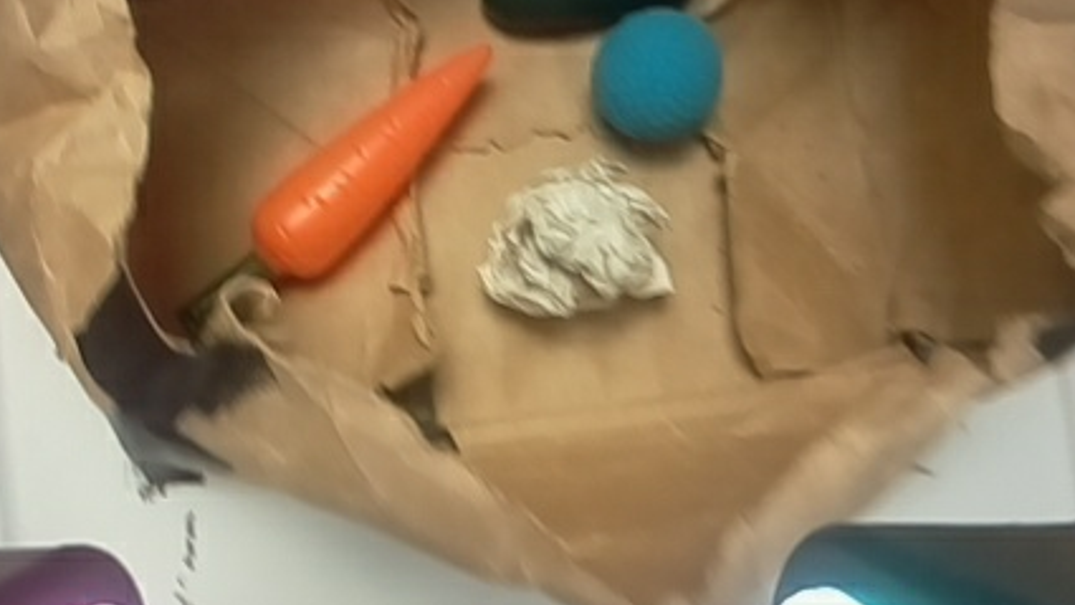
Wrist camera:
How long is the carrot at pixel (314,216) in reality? 9.5 centimeters
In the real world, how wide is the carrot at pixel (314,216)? 2.4 centimeters
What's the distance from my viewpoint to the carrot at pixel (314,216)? 24.5 centimeters
